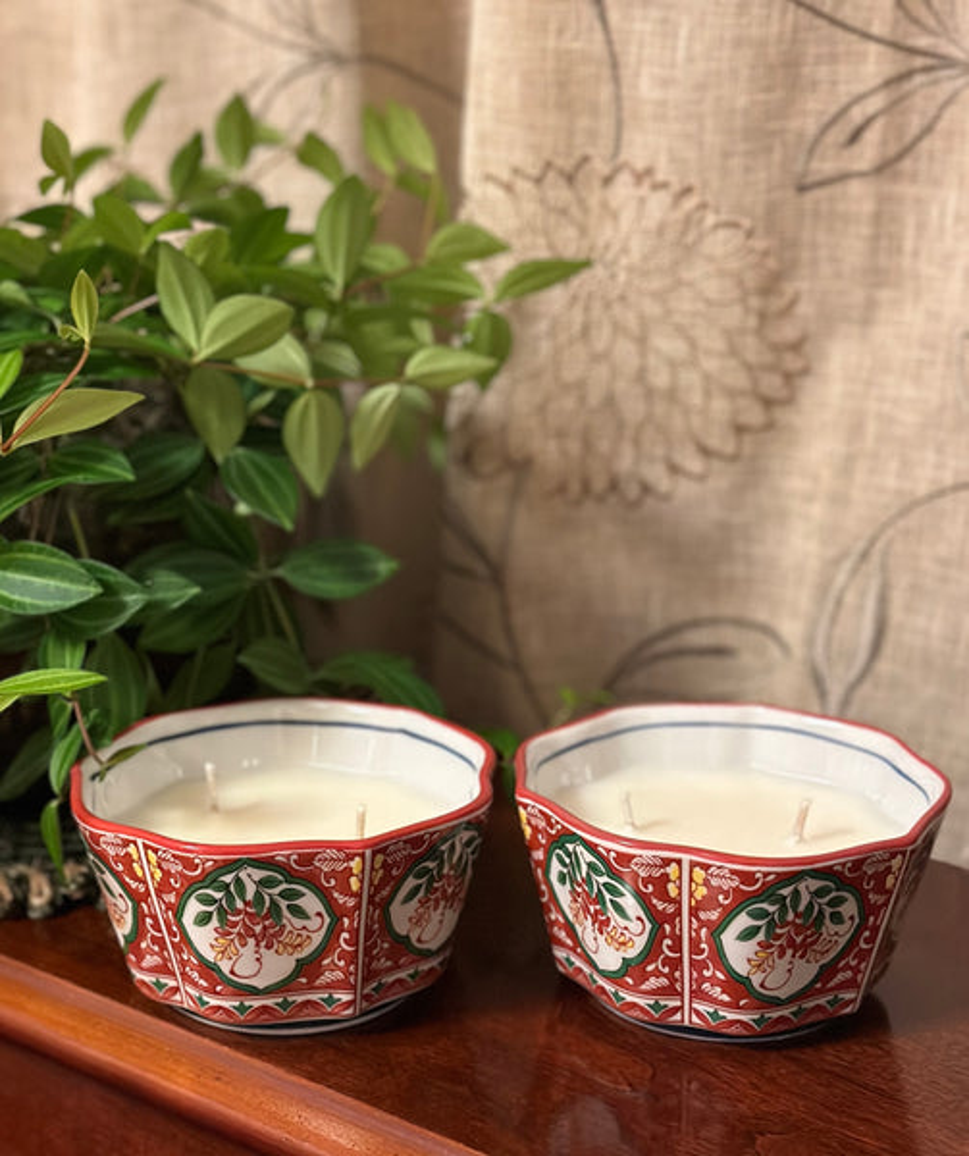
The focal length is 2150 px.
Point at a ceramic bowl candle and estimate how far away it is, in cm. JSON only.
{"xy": [725, 860], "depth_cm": 58.3}
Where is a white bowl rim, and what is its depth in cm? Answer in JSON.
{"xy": [742, 721], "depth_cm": 68.7}
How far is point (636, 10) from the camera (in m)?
0.741
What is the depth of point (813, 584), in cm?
75.8
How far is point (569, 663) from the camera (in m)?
0.817
